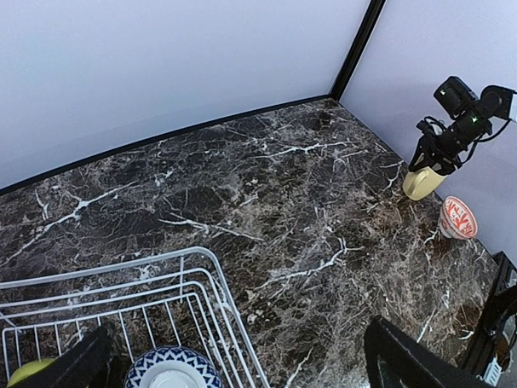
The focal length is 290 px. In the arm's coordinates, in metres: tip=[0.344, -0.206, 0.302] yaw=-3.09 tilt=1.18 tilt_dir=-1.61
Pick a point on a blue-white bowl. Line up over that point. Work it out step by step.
Blue-white bowl: at (165, 367)
Where the gripper would land: (195, 381)
Gap right in the picture ≈ -0.031 m
Gap up in the picture ≈ 0.013 m
Picture right, in the arm's axes = (cos(yaw), sin(yaw)) = (cos(-3.09), sin(-3.09)) = (-0.999, -0.052)
Picture up, in the arm's axes = (-sin(yaw), cos(yaw)) = (0.052, -0.999)
Move = gap right × picture right + gap up × picture up = -0.031 × (-0.999, -0.052) + 0.013 × (0.052, -0.999) = (0.032, -0.011) m
Target = tip + move = (0.344, -0.206) + (0.032, -0.011) = (0.376, -0.217) m
Length of the move = √(0.032² + (-0.011)²) = 0.034 m
Lined up to begin with (within 0.02 m)? 0.034 ≥ 0.02, so no
